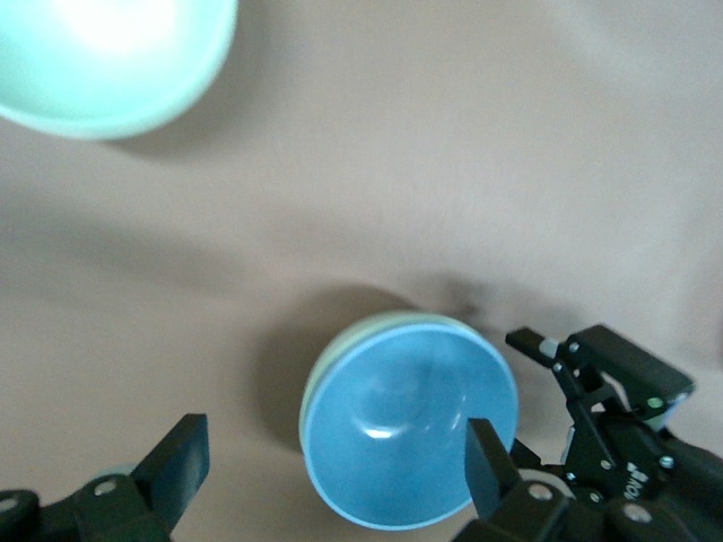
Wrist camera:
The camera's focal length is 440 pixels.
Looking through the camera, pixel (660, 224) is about 34.7 centimetres away.
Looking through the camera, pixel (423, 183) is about 29.2 centimetres away.
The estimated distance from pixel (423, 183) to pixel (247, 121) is 11.7 centimetres.
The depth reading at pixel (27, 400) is 26.5 centimetres.
